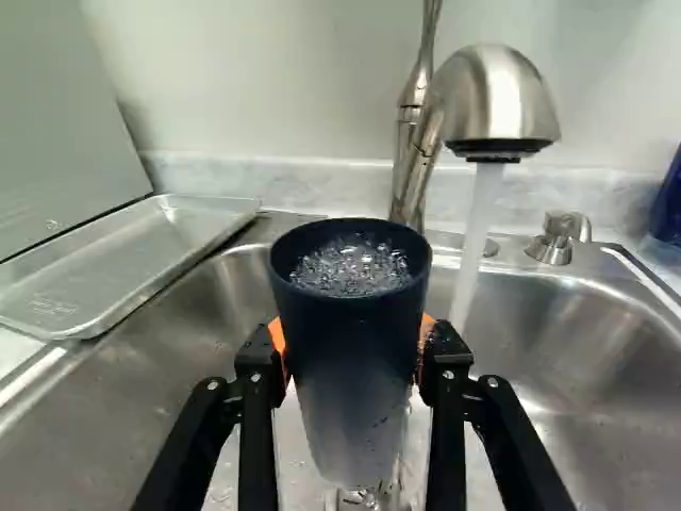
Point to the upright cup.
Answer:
[354, 366]

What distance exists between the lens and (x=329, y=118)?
16.19 inches

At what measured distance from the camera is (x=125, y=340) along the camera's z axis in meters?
0.257

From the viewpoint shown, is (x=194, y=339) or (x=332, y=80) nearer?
(x=194, y=339)

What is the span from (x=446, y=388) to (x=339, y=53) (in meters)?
0.438

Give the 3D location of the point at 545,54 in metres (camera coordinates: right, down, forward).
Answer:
(0.249, -0.268, 0.314)

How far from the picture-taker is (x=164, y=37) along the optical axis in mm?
395

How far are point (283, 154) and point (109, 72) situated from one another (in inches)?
13.85

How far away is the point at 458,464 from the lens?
0.286ft

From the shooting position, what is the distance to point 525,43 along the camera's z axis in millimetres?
312

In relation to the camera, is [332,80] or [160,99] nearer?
[332,80]

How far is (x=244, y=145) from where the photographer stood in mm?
466

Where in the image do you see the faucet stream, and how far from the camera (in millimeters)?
(476, 245), 145 millimeters

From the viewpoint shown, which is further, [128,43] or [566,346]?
[128,43]

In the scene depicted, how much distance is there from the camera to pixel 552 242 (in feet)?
1.050

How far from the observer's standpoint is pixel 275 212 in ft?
1.561

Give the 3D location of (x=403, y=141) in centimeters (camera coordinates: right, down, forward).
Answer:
(6.2, -14.3, 29.4)

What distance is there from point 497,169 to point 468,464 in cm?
36.8

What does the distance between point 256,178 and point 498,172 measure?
0.434 metres
